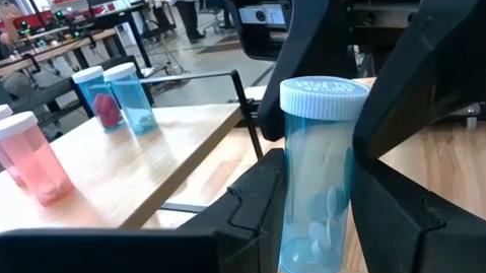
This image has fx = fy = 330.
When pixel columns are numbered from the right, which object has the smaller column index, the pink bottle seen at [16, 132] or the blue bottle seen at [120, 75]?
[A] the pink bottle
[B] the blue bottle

[B] the blue bottle

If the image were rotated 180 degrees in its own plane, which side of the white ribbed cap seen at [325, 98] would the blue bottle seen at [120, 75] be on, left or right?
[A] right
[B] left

[A] right

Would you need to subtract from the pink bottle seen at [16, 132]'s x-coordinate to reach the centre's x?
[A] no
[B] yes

[A] no

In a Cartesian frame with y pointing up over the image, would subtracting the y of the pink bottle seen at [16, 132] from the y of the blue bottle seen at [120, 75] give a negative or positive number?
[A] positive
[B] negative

[A] positive

